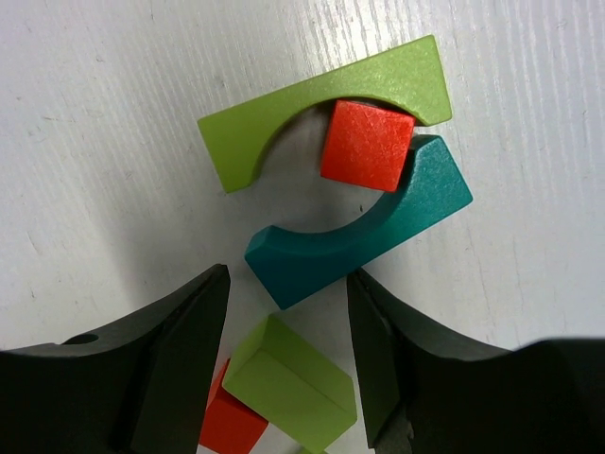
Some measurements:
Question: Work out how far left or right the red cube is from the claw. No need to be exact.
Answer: 26 mm right

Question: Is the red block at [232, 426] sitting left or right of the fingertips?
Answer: Left

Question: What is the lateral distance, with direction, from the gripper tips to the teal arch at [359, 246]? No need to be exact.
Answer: 25 mm right

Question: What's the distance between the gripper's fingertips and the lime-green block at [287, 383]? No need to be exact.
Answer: Approximately 42 mm

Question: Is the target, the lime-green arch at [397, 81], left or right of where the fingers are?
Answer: Right

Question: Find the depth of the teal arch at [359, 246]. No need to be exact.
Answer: Approximately 124 mm

